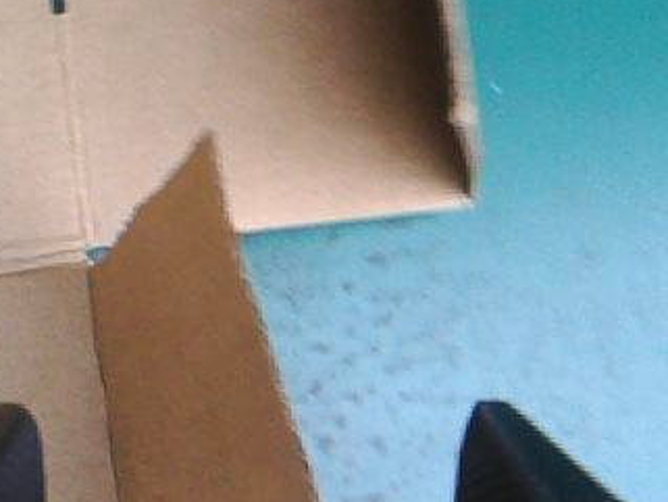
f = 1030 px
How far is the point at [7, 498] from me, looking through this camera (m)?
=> 0.102 m
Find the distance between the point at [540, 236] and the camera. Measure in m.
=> 0.307 m
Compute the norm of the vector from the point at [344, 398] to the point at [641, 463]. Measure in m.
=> 0.095 m
